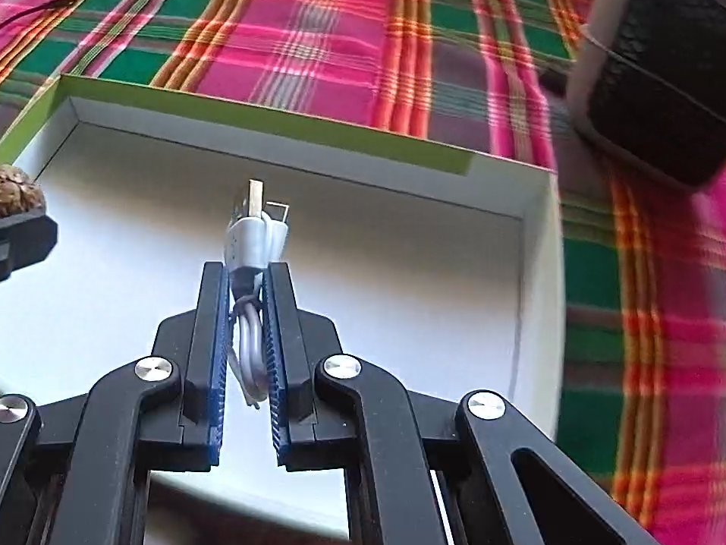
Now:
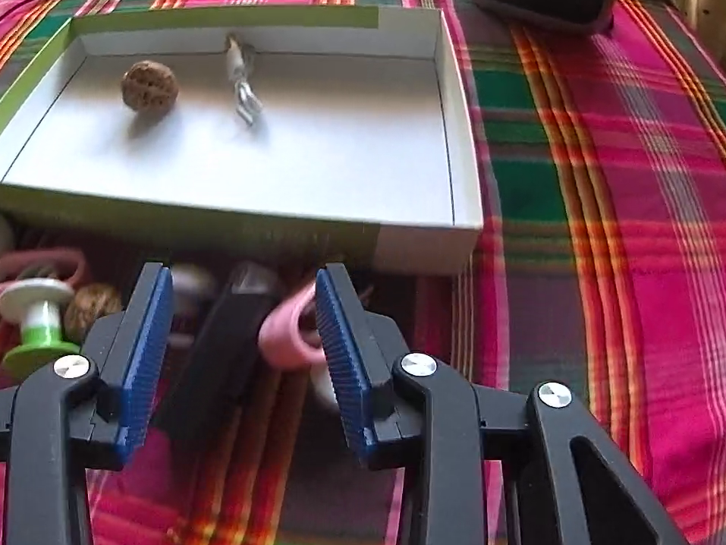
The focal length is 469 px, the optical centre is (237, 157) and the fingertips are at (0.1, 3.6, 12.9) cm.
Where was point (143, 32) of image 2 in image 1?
[150, 111]
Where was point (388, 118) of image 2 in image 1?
[450, 307]
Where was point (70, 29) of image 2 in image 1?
[61, 85]
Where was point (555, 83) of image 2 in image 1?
[647, 268]
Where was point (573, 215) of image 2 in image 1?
[621, 465]
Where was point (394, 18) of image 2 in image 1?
[488, 168]
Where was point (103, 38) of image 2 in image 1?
[99, 106]
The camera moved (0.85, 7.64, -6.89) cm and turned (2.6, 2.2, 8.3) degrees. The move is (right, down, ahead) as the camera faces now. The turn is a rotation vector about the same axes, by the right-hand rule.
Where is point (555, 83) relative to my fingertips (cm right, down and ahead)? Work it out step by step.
Match in image 1: (647, 268)
Lens distortion: too large to triangulate
Estimated depth ≈ 23.3 cm
Right of the camera ≈ 19.2 cm
Down from the camera ≈ -4.5 cm
From the fingertips = (right, down, depth) − fingertips = (19.2, -4.5, 23.3) − (0.1, 3.6, 12.9) = (19.1, -8.1, 10.4) cm
Between the fingers? no
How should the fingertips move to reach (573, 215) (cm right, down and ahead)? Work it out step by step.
Match in image 1: (621, 465)
Lens distortion: too large to triangulate
Estimated depth ≈ 17.6 cm
Right of the camera ≈ 15.6 cm
Down from the camera ≈ 2.7 cm
From the fingertips = (right, down, depth) − fingertips = (15.6, 2.7, 17.6) − (0.1, 3.6, 12.9) = (15.5, -0.9, 4.7) cm
Between the fingers? no
